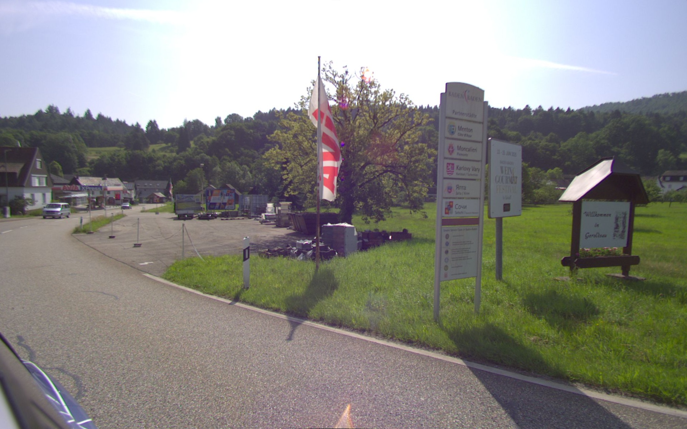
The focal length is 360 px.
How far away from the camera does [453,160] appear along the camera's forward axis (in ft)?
16.2

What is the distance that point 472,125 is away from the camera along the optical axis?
5.09 m

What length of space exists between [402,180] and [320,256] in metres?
14.8

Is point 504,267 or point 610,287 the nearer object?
point 610,287

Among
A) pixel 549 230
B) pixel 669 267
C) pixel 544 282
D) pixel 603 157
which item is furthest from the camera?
pixel 549 230

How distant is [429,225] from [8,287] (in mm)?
30531

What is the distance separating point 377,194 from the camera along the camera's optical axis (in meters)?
22.1

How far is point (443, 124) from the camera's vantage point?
4839 millimetres

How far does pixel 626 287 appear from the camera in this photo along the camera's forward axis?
645 centimetres

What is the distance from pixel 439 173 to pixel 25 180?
69.0 meters

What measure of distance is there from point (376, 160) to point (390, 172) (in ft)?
9.22

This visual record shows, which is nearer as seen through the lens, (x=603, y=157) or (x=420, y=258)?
(x=603, y=157)

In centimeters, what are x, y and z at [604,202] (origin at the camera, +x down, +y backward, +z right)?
(-23, -777, 579)

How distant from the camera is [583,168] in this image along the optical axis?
794cm

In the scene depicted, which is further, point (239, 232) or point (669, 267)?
point (239, 232)

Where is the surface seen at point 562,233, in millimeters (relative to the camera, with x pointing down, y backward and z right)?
(1589, -28044, 17619)

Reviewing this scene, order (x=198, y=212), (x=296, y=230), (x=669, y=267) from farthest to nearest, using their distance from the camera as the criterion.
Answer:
(x=198, y=212) > (x=296, y=230) > (x=669, y=267)

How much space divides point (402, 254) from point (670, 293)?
21.4 feet

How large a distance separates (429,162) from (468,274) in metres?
13.6

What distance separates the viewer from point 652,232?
93.6 feet

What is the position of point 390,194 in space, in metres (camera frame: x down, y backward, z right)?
(-1.21, -23.77, 3.48)

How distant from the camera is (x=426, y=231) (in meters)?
28.5

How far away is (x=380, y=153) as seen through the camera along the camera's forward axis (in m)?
22.8
